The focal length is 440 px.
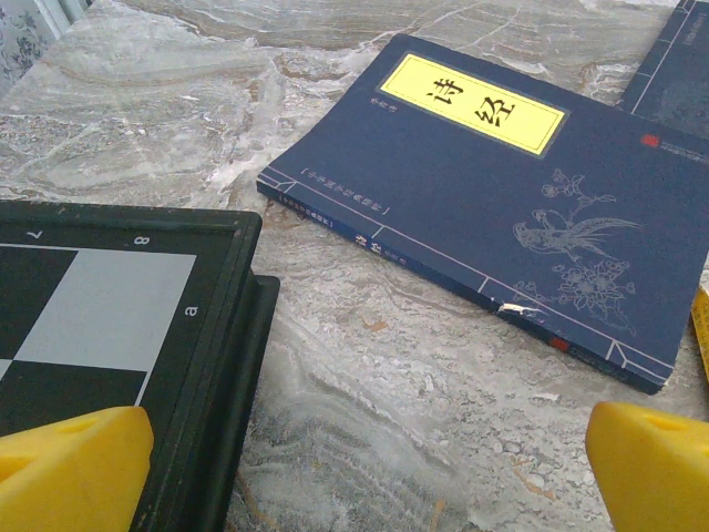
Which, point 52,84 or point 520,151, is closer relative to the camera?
point 520,151

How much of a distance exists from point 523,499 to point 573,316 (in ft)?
0.219

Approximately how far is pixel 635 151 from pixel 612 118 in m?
0.023

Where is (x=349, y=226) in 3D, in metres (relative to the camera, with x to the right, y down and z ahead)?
(-0.001, -0.017, 0.190)

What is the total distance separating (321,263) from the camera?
19.1 centimetres

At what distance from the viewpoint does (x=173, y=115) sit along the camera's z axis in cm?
25.8

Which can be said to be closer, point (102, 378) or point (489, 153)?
point (102, 378)

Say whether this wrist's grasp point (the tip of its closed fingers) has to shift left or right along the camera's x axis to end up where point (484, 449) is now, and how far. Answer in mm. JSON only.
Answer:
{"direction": "right", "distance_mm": 42}

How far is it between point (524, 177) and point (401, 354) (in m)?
0.101

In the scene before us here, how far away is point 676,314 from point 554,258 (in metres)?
0.046

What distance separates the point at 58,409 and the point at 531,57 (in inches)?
12.54

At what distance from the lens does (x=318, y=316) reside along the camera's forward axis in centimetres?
17.5

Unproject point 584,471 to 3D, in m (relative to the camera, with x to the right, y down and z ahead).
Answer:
(0.075, 0.066, 0.139)

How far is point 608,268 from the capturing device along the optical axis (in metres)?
0.171

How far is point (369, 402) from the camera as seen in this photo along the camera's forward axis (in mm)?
154

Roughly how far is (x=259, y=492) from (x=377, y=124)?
6.76 inches

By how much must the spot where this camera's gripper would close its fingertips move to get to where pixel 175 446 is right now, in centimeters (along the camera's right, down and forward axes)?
(-4.6, 1.0, 1.4)

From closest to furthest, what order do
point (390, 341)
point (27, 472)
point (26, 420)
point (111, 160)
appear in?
point (27, 472), point (26, 420), point (390, 341), point (111, 160)

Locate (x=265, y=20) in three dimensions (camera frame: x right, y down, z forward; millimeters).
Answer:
(-66, -188, 330)

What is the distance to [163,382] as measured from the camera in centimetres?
11.7

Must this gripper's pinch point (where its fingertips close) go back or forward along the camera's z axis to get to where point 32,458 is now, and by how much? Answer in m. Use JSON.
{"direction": "back", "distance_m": 0.022}

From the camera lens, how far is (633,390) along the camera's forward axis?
0.154 meters

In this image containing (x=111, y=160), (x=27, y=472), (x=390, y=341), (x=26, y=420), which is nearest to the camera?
(x=27, y=472)

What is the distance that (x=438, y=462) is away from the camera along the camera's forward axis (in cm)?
14.2

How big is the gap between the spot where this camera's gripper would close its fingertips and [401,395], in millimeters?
66

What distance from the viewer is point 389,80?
235mm

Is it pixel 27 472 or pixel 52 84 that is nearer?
pixel 27 472
